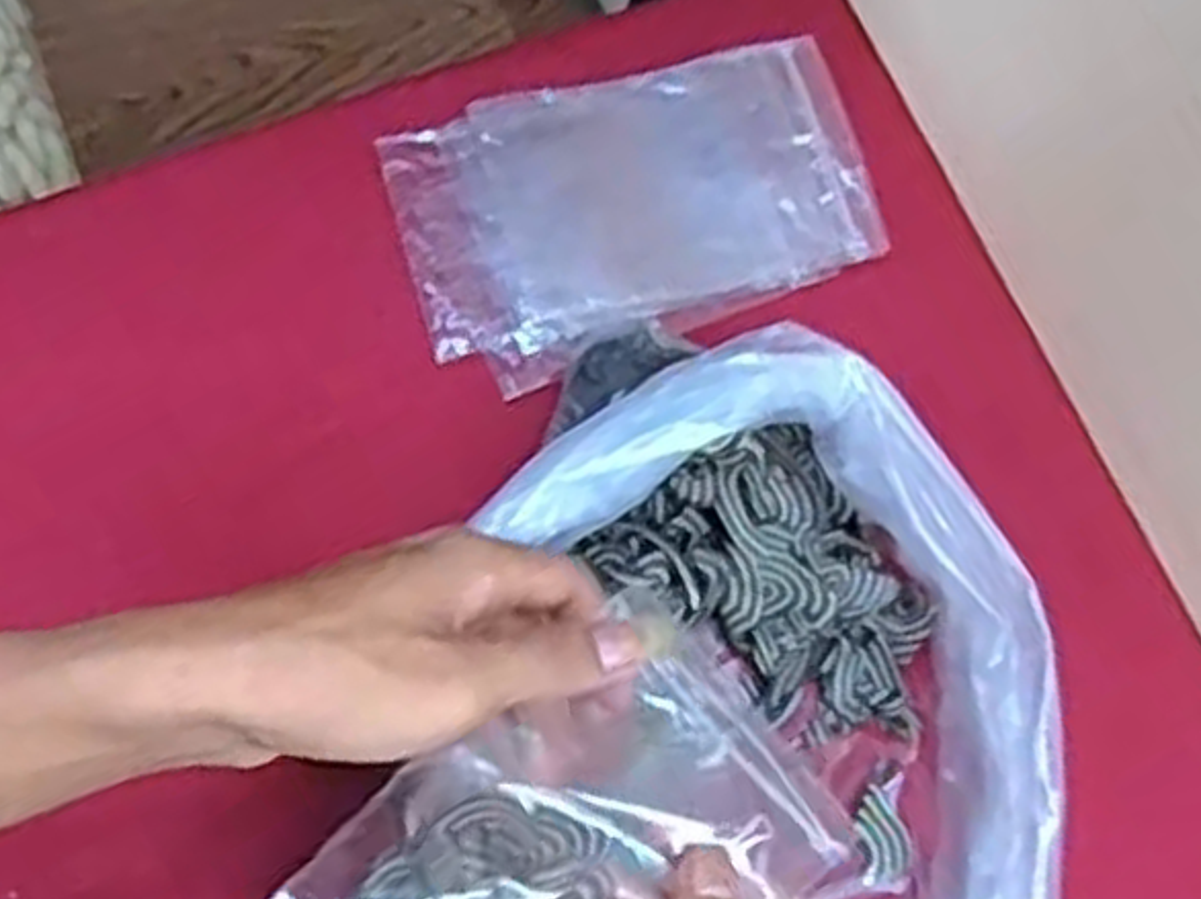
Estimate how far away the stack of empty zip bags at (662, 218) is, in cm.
56.0
